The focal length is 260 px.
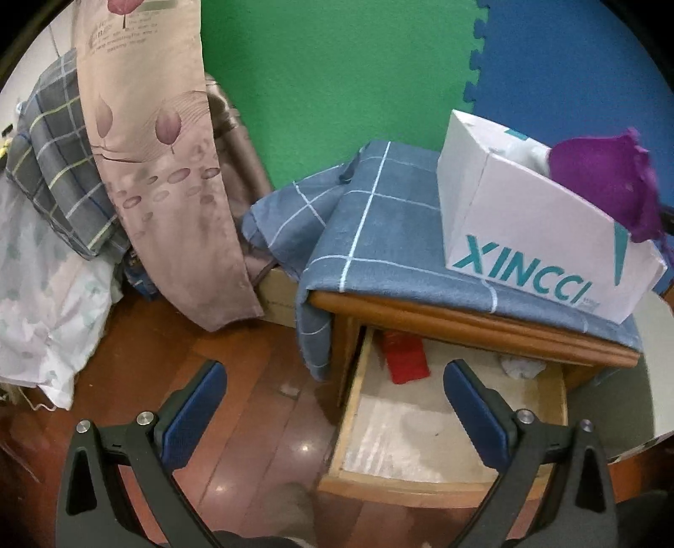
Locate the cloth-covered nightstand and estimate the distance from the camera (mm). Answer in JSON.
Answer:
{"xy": [472, 321], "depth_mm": 193}

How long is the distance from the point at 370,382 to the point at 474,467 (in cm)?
22.4

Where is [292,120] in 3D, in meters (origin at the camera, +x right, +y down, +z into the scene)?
(-0.100, -0.379, 0.501)

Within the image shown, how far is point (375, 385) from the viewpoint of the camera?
1.214 feet

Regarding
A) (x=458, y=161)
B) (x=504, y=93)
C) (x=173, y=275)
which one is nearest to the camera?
(x=458, y=161)

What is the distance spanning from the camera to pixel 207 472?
0.442 m

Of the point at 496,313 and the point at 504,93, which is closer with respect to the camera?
the point at 496,313

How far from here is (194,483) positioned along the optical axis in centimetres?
41.7

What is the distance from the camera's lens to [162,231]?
459 millimetres

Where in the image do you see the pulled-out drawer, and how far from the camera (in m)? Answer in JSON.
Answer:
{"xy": [446, 422], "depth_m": 0.332}

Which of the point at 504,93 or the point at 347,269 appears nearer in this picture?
the point at 347,269

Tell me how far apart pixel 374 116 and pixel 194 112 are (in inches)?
14.64

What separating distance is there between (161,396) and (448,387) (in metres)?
0.744

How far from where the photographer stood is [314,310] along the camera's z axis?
0.819 ft

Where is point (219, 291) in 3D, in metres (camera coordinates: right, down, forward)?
(-0.280, 0.013, 0.580)

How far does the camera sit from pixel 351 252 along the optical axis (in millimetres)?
224

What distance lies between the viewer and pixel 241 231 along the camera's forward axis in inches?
21.06

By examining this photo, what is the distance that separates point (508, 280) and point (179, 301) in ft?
2.142

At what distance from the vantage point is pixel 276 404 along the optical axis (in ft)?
1.895
